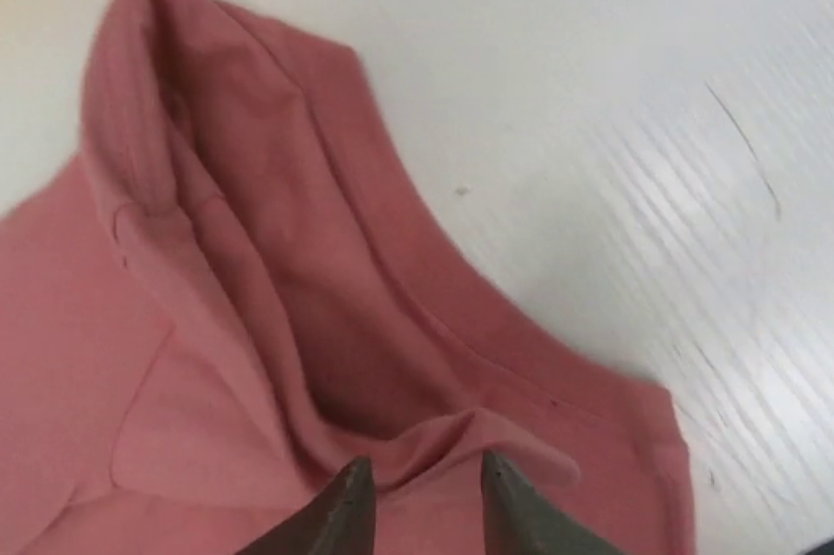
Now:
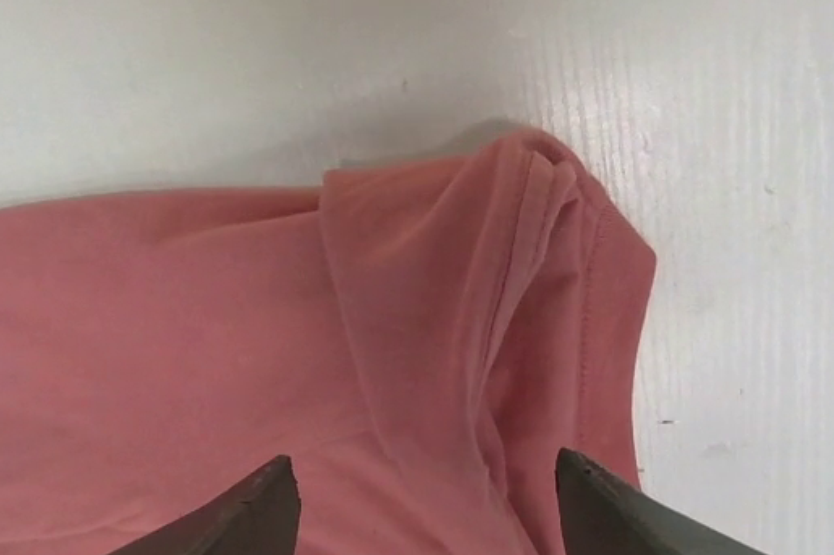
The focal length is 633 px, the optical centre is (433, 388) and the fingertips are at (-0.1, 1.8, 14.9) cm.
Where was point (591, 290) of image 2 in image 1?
[310, 99]
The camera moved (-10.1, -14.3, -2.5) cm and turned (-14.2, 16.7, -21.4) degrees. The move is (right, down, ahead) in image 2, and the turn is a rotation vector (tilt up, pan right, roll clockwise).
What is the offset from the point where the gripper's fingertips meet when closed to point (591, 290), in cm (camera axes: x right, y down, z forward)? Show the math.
In image 1: (310, 99)
Lens distortion: small
Without the rotation = (310, 99) rotated by (14.2, -16.7, 21.4) degrees = (249, -230)
Disparity in y = -230 - 290 = -520 px
Pixels from centre = -230 - 388 = -618 px
Depth = (focal length · move down - pixels from centre · move ahead) / disparity = (633 · (-14.3) - (-618) · (-2.5)) / (-520) = (-9051.9 - 1545) / (-520) = -10596.9 / (-520) = 20.4 cm
Right of the camera = (x - centre x) · depth / focal length = (591 - 433) · 20.4 / 633 = 5.1 cm
Down from the camera = (y - centre y) · depth / focal length = (290 - 388) · 20.4 / 633 = -3.2 cm
Offset = (right, down, depth) - fingertips = (5.1, -3.2, 20.4) - (-0.1, 1.8, 14.9) = (5.2, -5.0, 5.5) cm
Is that point where the fingertips would close? no
